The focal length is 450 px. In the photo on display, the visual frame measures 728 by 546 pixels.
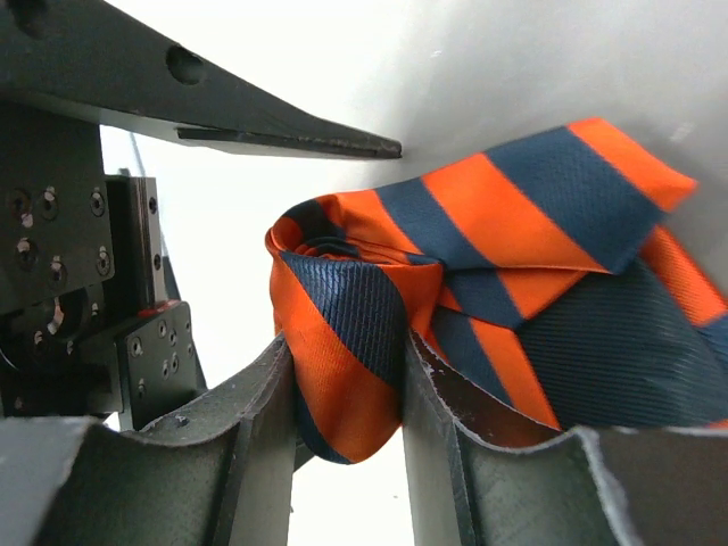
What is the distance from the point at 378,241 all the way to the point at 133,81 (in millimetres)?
84

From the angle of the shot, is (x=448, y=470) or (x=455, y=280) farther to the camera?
(x=455, y=280)

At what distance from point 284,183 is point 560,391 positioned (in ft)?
0.55

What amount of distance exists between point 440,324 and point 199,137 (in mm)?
93

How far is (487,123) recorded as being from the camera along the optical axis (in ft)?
0.44

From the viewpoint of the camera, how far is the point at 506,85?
0.13 m

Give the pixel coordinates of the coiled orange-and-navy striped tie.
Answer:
(489, 217)

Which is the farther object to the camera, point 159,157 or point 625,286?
point 159,157

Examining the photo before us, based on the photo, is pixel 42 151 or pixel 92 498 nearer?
pixel 92 498

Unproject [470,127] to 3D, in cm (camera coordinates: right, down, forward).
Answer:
(3.3, -4.7, 13.8)

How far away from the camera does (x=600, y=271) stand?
0.10 m

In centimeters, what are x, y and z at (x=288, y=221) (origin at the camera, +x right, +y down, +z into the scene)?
(-2.5, -2.0, 14.9)

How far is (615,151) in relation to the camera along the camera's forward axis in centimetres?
9.6

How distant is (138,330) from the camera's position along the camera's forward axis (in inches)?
5.33

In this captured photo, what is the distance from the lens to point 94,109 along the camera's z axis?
96 mm

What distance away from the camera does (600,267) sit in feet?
0.34

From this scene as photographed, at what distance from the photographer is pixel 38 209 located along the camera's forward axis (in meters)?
0.10

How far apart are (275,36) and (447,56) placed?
11.7cm
